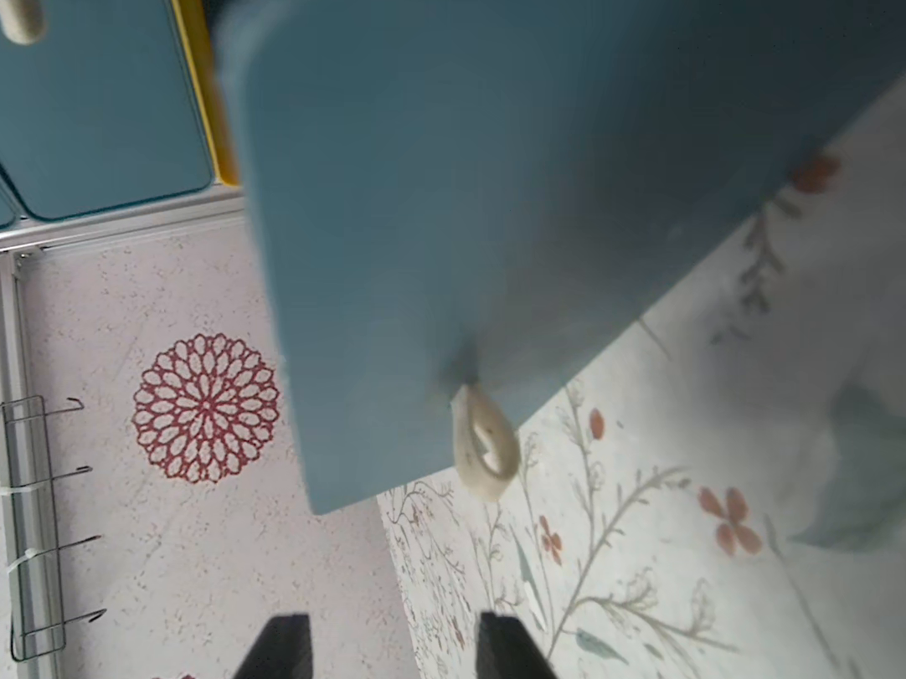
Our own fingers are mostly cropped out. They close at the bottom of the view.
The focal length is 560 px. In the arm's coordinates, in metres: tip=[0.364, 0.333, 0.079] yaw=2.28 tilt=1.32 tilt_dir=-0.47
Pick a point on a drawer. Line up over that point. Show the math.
Drawer: pixel (82, 105)
Spot straight below the gripper: (714, 549)
Error right in the picture: about -0.178 m
Error up in the picture: about 0.011 m
Picture right, in the arm's axes = (cos(yaw), sin(yaw)) = (cos(2.28), sin(2.28)) = (-0.651, 0.759)
Picture up, in the arm's axes = (-sin(yaw), cos(yaw)) = (-0.759, -0.651)
Move = error right * picture right + error up * picture up = -0.178 * (-0.651, 0.759) + 0.011 * (-0.759, -0.651) = (0.108, -0.142) m
Goal = tip + move = (0.364, 0.333) + (0.108, -0.142) = (0.472, 0.191) m
Distance to move = sqrt(0.108^2 + (-0.142)^2) = 0.178 m
Already lined up (within 0.02 m)? 0.178 >= 0.02, so no
